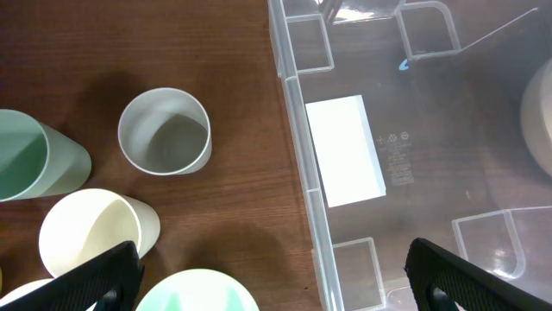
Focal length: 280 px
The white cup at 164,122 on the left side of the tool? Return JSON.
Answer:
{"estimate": true}
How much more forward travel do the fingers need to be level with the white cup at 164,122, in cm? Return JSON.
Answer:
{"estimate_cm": 21.3}
